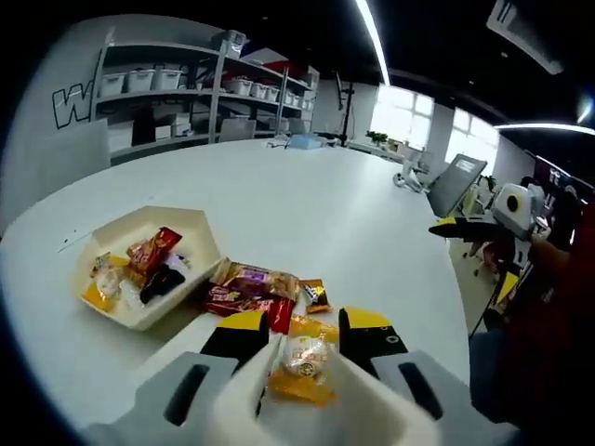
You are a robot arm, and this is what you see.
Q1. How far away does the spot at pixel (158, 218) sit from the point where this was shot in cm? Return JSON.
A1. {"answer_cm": 24.0}

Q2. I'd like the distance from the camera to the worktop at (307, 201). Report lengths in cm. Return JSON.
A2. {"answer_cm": 41.6}

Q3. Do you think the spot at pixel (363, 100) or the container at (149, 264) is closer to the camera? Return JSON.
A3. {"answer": "container at (149, 264)"}

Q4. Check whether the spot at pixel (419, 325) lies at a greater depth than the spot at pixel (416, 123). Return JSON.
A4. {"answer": false}

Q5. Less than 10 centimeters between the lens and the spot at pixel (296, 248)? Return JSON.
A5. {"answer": false}

